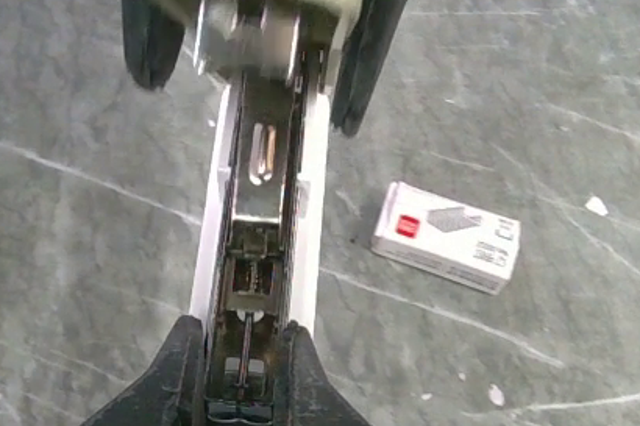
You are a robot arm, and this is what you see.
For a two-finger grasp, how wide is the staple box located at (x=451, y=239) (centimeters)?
3.1 cm
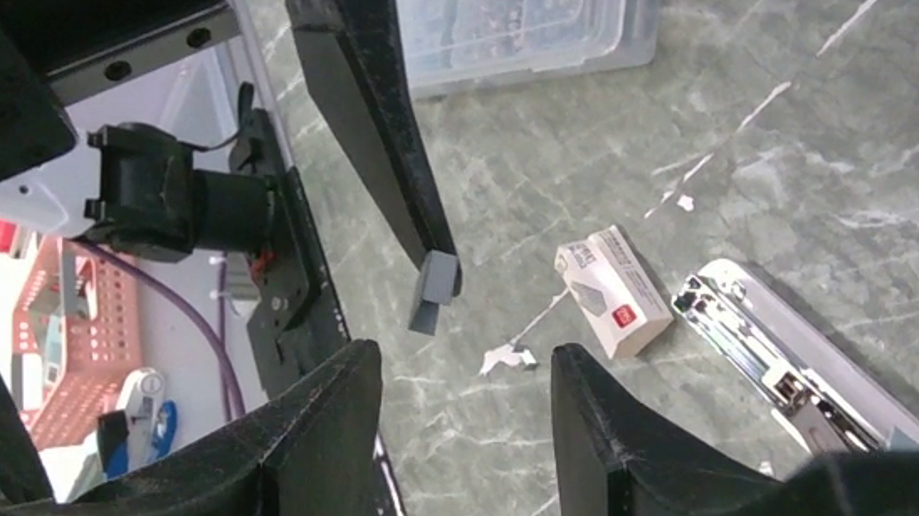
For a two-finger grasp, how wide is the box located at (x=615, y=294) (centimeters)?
3.2 cm
